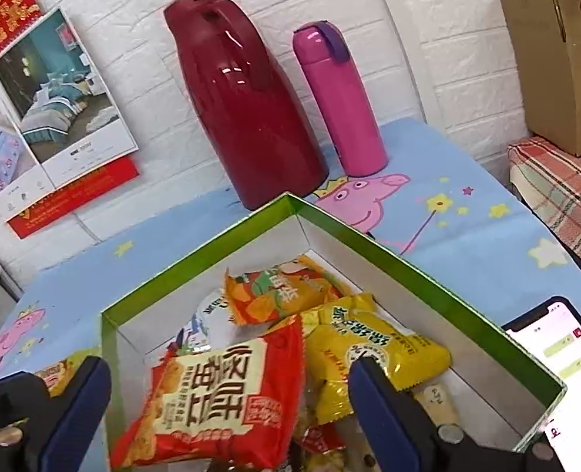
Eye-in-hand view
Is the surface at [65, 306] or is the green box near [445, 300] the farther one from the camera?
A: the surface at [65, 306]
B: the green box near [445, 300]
A
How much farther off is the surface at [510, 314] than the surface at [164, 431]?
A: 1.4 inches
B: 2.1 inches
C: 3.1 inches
C
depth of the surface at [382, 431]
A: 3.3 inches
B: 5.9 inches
A
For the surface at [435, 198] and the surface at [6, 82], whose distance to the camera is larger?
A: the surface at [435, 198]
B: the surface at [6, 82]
B
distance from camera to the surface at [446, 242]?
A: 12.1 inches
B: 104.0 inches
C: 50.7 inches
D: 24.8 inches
A
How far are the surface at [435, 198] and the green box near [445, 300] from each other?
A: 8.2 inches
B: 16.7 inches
A
